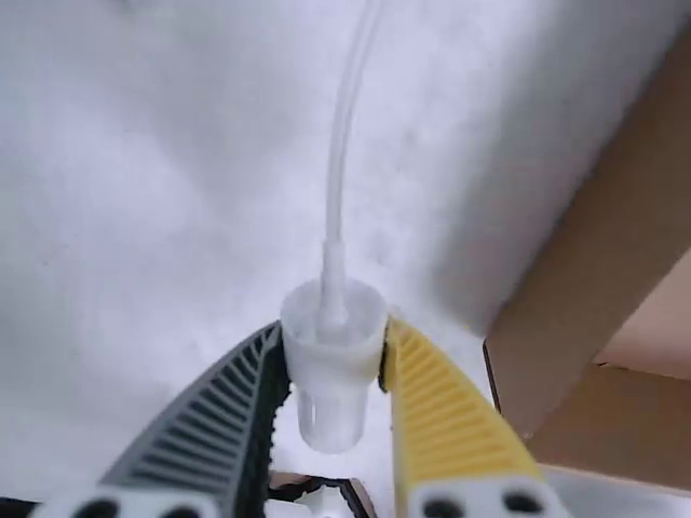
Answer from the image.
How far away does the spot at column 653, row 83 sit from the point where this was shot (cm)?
11.9 cm
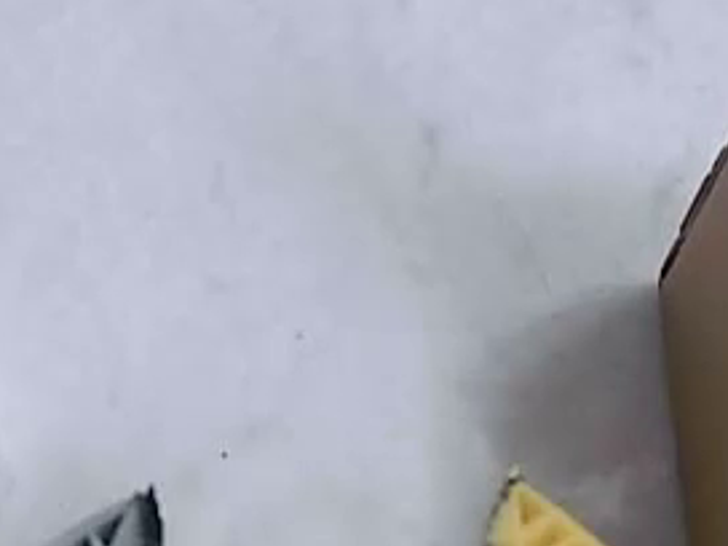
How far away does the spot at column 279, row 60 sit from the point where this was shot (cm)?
23.5 cm
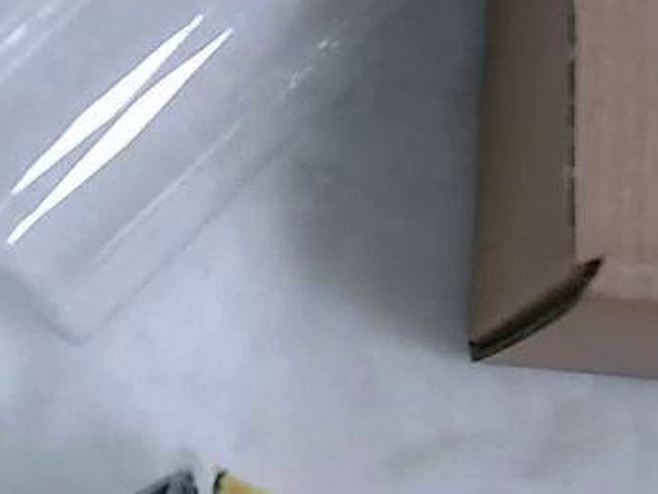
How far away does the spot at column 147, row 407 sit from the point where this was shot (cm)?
17.5 cm
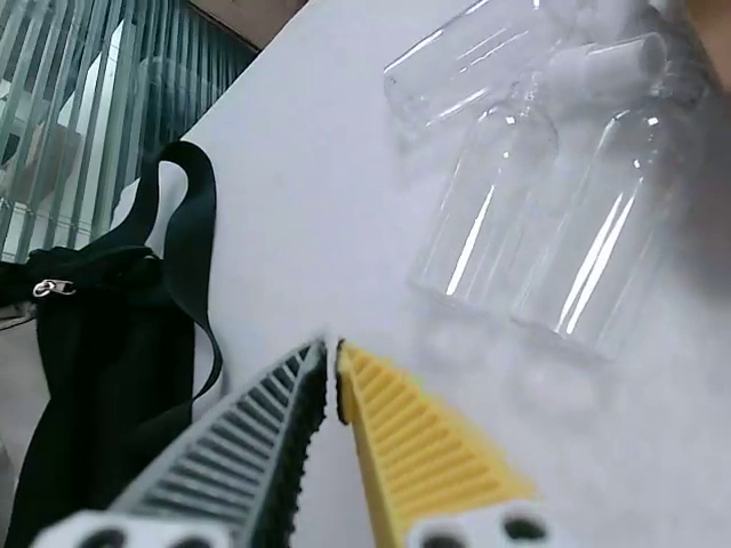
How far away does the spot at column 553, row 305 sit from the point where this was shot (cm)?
21.6 cm
